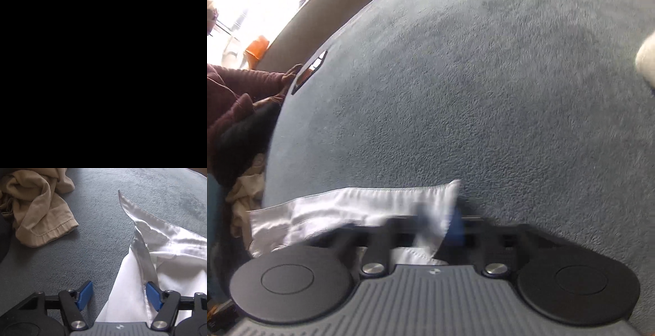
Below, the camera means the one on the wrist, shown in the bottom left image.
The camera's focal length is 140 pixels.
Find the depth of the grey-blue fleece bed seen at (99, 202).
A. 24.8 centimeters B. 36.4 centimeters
A
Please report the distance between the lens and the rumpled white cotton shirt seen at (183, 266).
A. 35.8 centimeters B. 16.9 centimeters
B
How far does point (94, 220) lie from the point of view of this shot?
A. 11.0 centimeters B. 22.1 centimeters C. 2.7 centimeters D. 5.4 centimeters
B
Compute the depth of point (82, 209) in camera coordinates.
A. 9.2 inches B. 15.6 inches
A
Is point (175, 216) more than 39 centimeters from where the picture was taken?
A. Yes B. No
B
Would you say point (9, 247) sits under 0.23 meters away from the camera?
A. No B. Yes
B
